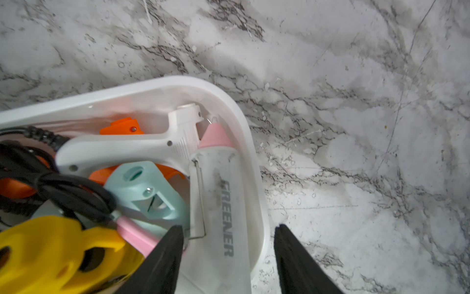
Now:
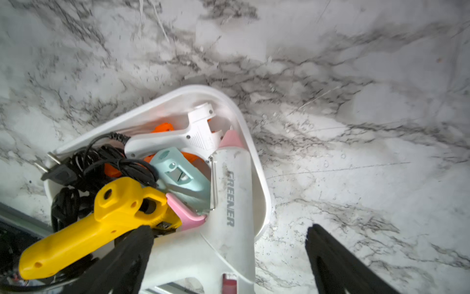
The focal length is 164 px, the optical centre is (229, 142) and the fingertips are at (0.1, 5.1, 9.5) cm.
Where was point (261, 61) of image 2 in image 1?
[258, 85]
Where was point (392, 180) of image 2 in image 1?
[345, 221]
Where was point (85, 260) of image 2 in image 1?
out of view
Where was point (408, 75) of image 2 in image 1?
[367, 134]
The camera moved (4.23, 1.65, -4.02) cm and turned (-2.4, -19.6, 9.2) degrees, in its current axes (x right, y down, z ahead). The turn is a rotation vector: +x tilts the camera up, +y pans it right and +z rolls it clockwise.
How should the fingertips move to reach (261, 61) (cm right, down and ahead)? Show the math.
Same point in image 1: (258, 85)
Lens distortion: small
Without the rotation = (258, 85) rotated by (2.4, 19.6, -9.2) degrees = (311, 60)
Parallax in x = 311 - 261 = 50 px
Pixels from centre = 311 - 229 = 82 px
Depth = (focal length * move right - pixels from centre * move ahead) / parallax = (164 * 4.23 - 82 * (-4.02)) / 50 = (693.72 - (-329.64)) / 50 = 1023.36 / 50 = 20.5 cm
Right of the camera: about 4.0 cm
Down from the camera: about -9.4 cm
From the fingertips = (right, down, depth) - fingertips = (4.0, -9.4, 20.5) - (0.1, 5.1, 9.5) = (3.9, -14.5, 11.0) cm
Between the fingers? no
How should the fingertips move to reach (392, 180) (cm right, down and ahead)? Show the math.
Same point in image 1: (345, 221)
Lens distortion: small
Without the rotation = (345, 221) rotated by (2.4, 19.6, -9.2) degrees = (476, 212)
Parallax in x = 476 - 392 = 84 px
Pixels from centre = 476 - 229 = 247 px
Depth = (focal length * move right - pixels from centre * move ahead) / parallax = (164 * 4.23 - 247 * (-4.02)) / 84 = (693.72 - (-992.94)) / 84 = 1686.66 / 84 = 20.1 cm
Right of the camera: about 20.0 cm
Down from the camera: about 4.4 cm
From the fingertips = (right, down, depth) - fingertips = (20.0, 4.4, 20.1) - (0.1, 5.1, 9.5) = (19.9, -0.7, 10.6) cm
Between the fingers? no
